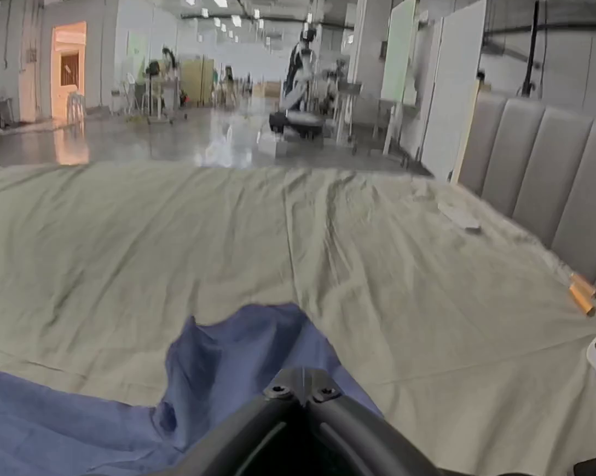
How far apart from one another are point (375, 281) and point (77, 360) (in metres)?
0.389

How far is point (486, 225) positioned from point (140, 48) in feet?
25.453

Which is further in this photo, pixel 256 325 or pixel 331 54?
pixel 331 54

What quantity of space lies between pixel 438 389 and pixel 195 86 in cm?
724.8

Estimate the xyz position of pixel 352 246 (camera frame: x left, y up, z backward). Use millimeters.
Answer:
(-92, -15, -519)

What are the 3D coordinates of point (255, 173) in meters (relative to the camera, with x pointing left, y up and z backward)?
(0.118, 0.180, -0.848)

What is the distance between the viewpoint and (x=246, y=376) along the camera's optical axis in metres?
0.274

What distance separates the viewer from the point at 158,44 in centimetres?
582.9

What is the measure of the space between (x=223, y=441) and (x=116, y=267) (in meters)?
0.412

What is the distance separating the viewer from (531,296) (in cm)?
41.8

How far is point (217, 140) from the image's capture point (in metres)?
3.748

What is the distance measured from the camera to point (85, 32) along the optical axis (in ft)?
15.651

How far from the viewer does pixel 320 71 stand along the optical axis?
12.265 ft

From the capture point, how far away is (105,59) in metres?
5.123

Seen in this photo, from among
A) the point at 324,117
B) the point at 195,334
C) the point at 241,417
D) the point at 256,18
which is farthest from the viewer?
the point at 256,18

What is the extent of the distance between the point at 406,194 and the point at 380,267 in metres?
0.410

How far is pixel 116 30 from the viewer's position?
4.891m

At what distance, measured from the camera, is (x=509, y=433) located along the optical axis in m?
0.214

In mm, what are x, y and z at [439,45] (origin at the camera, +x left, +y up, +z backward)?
(-1504, 2068, -2686)

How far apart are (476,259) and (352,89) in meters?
3.768

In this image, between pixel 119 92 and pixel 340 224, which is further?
pixel 119 92

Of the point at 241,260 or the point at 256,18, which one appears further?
the point at 256,18

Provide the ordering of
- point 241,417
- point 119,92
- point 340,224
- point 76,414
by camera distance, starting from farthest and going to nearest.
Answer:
point 119,92, point 340,224, point 76,414, point 241,417
